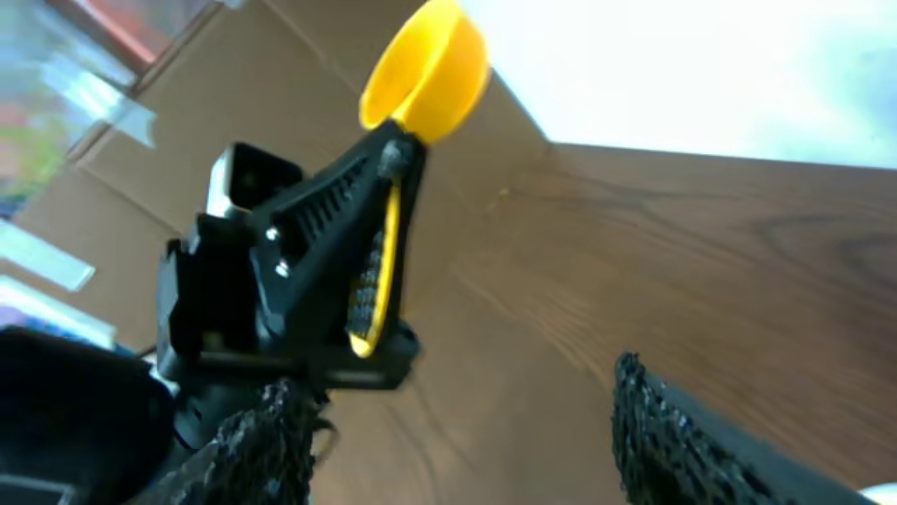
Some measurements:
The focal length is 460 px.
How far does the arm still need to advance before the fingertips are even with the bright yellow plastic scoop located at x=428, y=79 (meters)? That'd be 0.102 m.
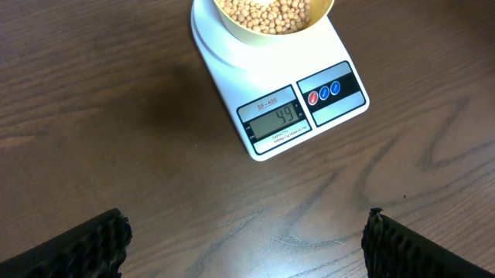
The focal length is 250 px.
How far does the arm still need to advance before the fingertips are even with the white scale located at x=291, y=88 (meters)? That'd be 0.199 m.
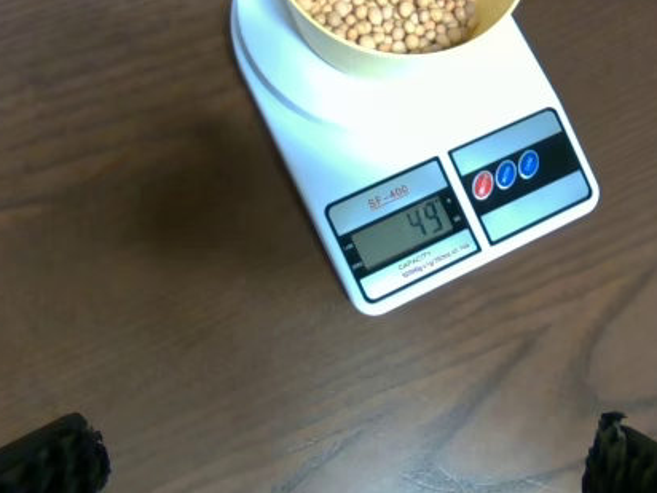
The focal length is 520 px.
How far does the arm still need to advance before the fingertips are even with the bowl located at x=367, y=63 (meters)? That'd be 0.172 m.
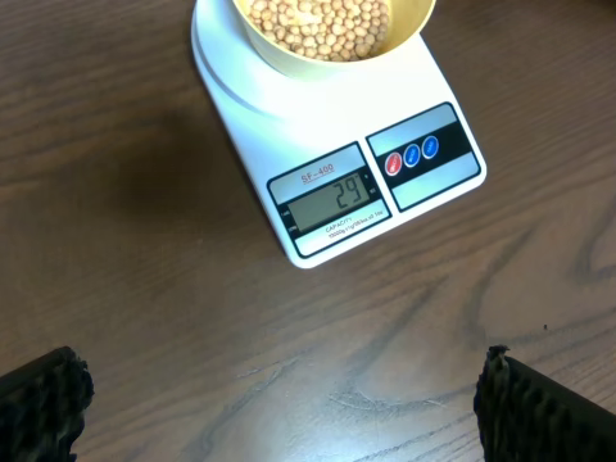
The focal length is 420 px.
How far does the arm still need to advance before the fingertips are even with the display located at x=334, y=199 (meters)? That'd be 0.182 m.
